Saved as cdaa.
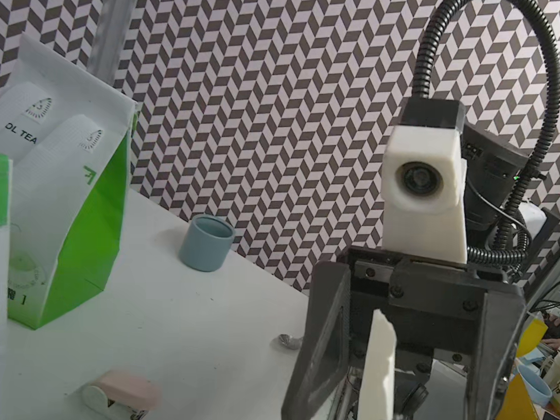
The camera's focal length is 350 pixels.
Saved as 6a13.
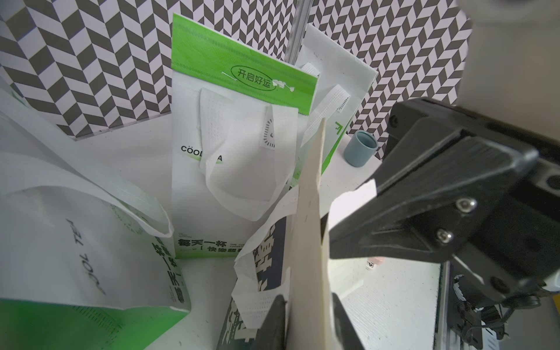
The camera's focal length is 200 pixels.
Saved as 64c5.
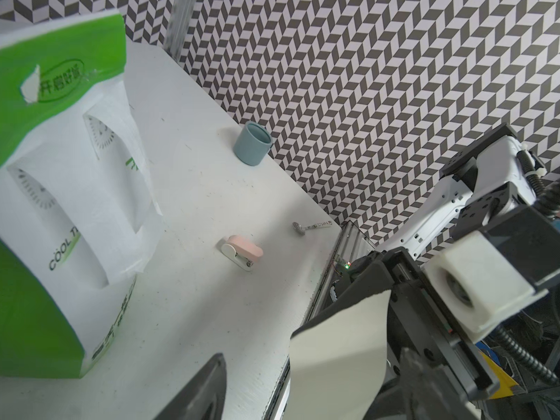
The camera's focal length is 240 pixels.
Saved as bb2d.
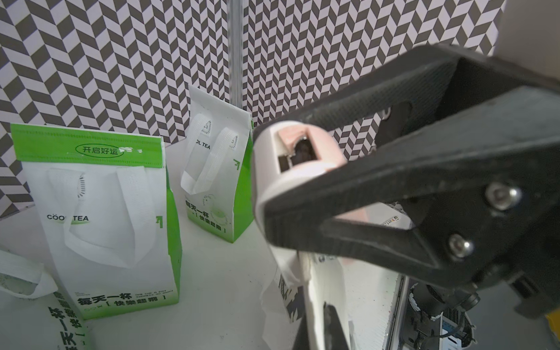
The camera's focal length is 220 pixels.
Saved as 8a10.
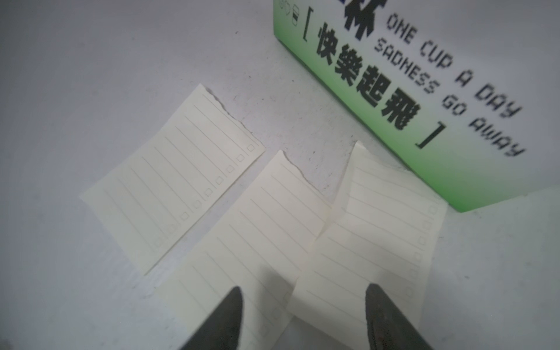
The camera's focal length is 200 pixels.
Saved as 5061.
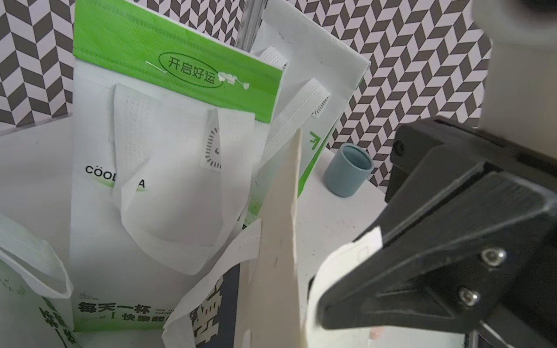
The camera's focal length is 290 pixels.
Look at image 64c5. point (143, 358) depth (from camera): 0.272 meters
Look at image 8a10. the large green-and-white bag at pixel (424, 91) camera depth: 0.104 meters
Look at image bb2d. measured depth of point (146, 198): 0.280 meters
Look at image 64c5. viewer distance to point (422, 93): 0.553 meters
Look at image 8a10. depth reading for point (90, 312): 0.110 meters
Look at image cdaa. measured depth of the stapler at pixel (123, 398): 0.399 meters
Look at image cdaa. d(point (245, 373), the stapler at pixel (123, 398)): 0.155 meters
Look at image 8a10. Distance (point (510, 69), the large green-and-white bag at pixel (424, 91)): 0.032 meters
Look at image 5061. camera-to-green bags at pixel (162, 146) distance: 0.182 meters
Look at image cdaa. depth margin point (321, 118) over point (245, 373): 0.222 meters
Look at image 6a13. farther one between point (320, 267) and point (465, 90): point (465, 90)
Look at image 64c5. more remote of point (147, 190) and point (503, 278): point (147, 190)
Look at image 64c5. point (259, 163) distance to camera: 0.656 meters
